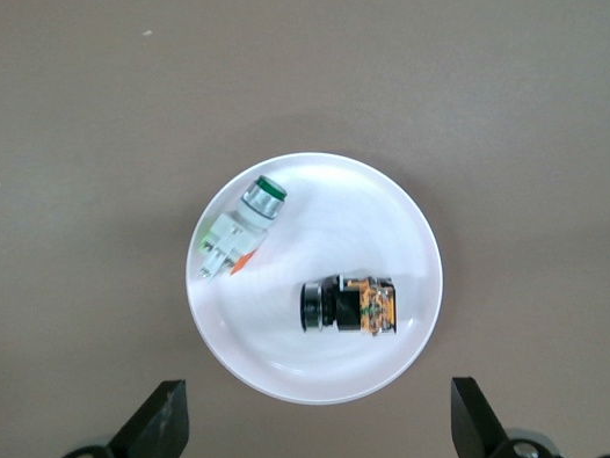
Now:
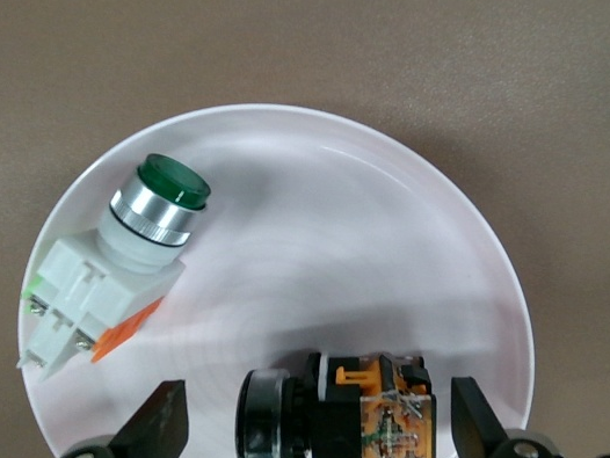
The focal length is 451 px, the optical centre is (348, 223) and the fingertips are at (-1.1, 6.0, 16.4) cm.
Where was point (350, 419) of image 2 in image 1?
[355, 300]
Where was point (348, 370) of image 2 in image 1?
[353, 281]
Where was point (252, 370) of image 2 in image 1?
[305, 283]
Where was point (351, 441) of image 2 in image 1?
[355, 311]
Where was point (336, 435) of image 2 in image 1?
[348, 308]
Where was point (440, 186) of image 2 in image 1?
[398, 193]
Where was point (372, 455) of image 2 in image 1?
[365, 318]
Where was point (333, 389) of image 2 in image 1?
[346, 287]
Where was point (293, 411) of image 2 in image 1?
[327, 299]
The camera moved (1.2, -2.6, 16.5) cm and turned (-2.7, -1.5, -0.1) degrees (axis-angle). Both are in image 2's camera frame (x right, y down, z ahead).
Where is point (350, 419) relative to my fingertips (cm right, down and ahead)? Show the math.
In image 1: (355, 300)
Lens distortion: small
Without the rotation = (355, 300) rotated by (2.7, 1.5, 0.1) degrees = (367, 278)
Shift in y = 278 - 419 = -141 px
Pixels from centre = 278 - 223 = 55 px
Depth = (focal length * move down - pixels from centre * move ahead) / shift = (451 * (-2.6) - 55 * 16.5) / (-141) = (-1172.6 - 907.5) / (-141) = -2080.1 / (-141) = 14.8 cm
Right of the camera = (x - centre x) * depth / focal length = (350 - 348) * 14.8 / 451 = 0.1 cm
Down from the camera = (y - centre y) * depth / focal length = (419 - 223) * 14.8 / 451 = 6.4 cm
From the fingertips = (right, down, depth) - fingertips = (0.1, 6.4, 14.8) - (-1.1, 6.0, 16.4) = (1.2, 0.4, -1.6) cm
Is that point where the fingertips would close? yes
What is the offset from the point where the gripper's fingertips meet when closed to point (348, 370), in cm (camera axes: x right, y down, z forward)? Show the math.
In image 1: (353, 281)
Lens distortion: small
Without the rotation = (353, 281) rotated by (2.7, 1.5, 0.1) degrees = (365, 260)
Shift in y = 260 - 370 = -110 px
Pixels from centre = 260 - 223 = 37 px
Depth = (focal length * move down - pixels from centre * move ahead) / shift = (451 * (-2.6) - 37 * 16.5) / (-110) = (-1172.6 - 610.5) / (-110) = -1783.1 / (-110) = 16.2 cm
Right of the camera = (x - centre x) * depth / focal length = (348 - 348) * 16.2 / 451 = 0.0 cm
Down from the camera = (y - centre y) * depth / focal length = (370 - 223) * 16.2 / 451 = 5.3 cm
From the fingertips = (right, down, depth) - fingertips = (0.0, 5.3, 16.2) - (-1.1, 6.0, 16.4) = (1.1, -0.7, -0.2) cm
Is that point where the fingertips would close? yes
